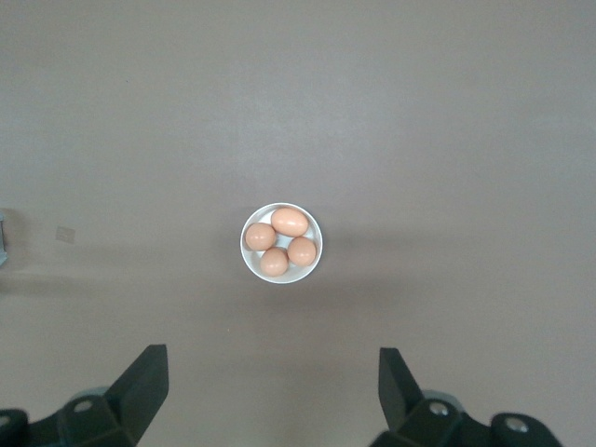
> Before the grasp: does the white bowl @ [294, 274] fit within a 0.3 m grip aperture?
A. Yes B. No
A.
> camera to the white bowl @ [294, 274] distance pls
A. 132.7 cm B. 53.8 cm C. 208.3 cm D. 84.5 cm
B.
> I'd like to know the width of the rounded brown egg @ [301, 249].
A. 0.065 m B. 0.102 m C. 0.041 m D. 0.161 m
C.
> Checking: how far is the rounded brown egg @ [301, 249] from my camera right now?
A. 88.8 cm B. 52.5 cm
B.
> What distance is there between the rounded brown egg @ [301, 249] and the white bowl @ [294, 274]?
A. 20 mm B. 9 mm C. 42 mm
C.
